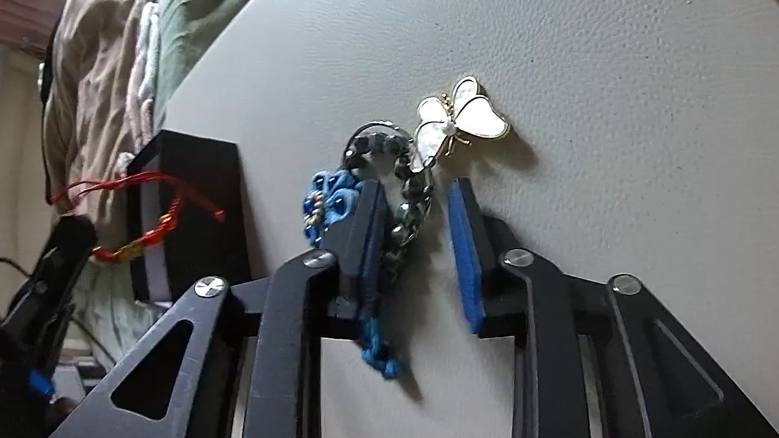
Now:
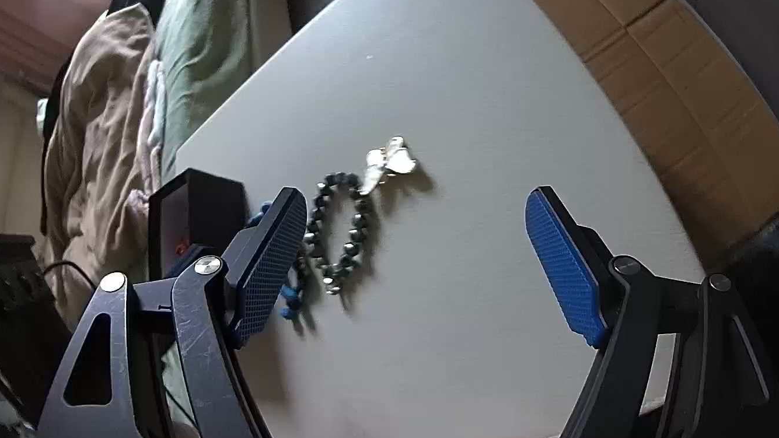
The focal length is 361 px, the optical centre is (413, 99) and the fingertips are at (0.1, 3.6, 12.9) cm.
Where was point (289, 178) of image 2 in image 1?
[301, 138]
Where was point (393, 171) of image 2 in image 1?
[466, 133]
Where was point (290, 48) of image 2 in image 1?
out of view
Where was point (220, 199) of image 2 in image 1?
[206, 167]
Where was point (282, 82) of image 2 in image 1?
[290, 2]
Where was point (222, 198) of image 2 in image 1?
[208, 164]
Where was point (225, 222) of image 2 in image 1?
[213, 194]
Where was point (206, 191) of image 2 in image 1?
[186, 158]
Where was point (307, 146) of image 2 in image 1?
[325, 90]
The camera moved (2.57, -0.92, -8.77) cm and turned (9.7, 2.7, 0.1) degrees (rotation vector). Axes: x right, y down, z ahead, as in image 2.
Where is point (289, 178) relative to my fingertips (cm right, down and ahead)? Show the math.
In image 1: (301, 138)
Lens distortion: too large to triangulate
Depth: about 26.8 cm
Right of the camera: about -9.8 cm
Down from the camera: about 6.2 cm
Offset = (right, down, depth) - fingertips = (-9.8, 6.2, 26.8) - (0.1, 3.6, 12.9) = (-9.9, 2.6, 13.9) cm
If I closed now, would that point be between the fingertips? no
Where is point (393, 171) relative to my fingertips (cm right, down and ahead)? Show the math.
In image 1: (466, 133)
Lens distortion: small
Corrected for the turn = (466, 133) rotated by (-9.7, -2.7, -0.1) degrees = (450, 196)
Disparity in x = 450 - 393 = 57 px
Pixels from centre = 450 - 413 = 37 px
Depth = (focal length * move right - pixels from centre * move ahead) / disparity = (361 * 2.57 - 37 * (-8.77)) / 57 = (927.77 - (-324.49)) / 57 = 1252.26 / 57 = 22.0 cm
Right of the camera = (x - centre x) * depth / focal length = (393 - 413) * 22.0 / 361 = -1.2 cm
Down from the camera = (y - centre y) * depth / focal length = (171 - 99) * 22.0 / 361 = 4.4 cm
Offset = (right, down, depth) - fingertips = (-1.2, 4.4, 22.0) - (0.1, 3.6, 12.9) = (-1.3, 0.8, 9.1) cm
If I closed now, would that point be between the fingertips? no
